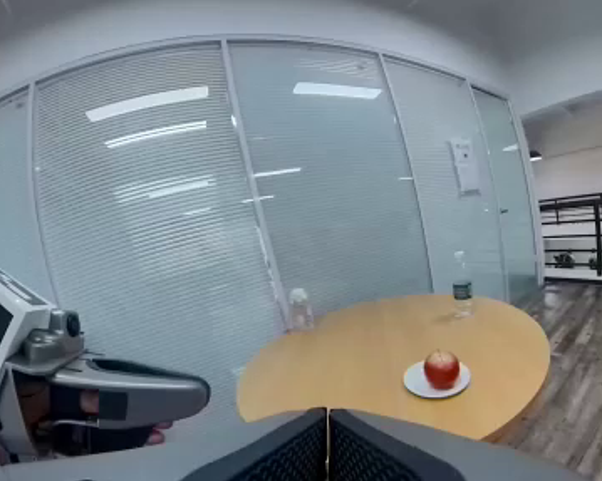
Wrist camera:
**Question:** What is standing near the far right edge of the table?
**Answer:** A clear bottle with a label

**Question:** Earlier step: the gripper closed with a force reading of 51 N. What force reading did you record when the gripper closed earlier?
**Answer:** The force reading was 51 N.

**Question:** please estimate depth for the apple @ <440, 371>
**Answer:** around 41.9 centimeters

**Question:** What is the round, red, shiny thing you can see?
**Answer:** It is an apple.

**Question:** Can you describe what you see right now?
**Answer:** A round-ended wooden table holds a red apple on a white plate and two clear bottles, in front of a glass partition with blinds, with a gripper at the bottom and another handheld device on the left.

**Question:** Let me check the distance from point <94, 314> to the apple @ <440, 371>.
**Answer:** around 138.1 centimeters

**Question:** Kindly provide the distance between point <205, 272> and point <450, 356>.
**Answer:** around 108.5 centimeters

